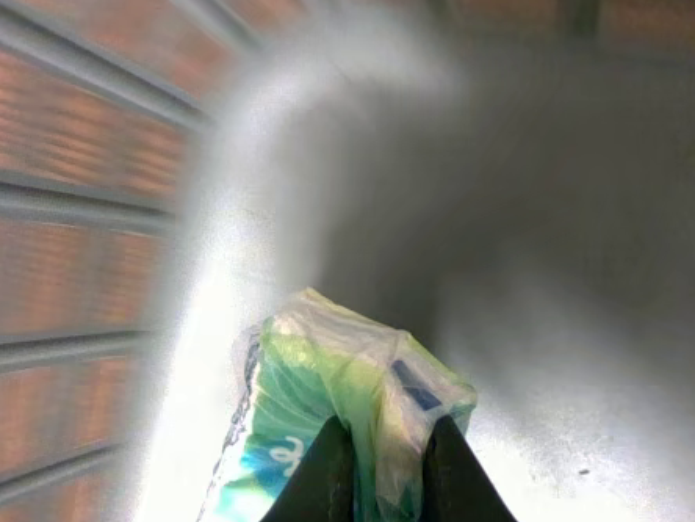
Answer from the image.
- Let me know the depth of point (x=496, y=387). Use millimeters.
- Approximately 128 mm.
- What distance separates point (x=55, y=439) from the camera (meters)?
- Approximately 0.136 m.
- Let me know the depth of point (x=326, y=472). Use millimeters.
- Approximately 73 mm.
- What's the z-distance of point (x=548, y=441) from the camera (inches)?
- Approximately 4.9 in.
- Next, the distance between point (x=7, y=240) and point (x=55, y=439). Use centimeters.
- Approximately 5.7 cm.
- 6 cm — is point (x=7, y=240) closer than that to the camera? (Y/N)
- N.
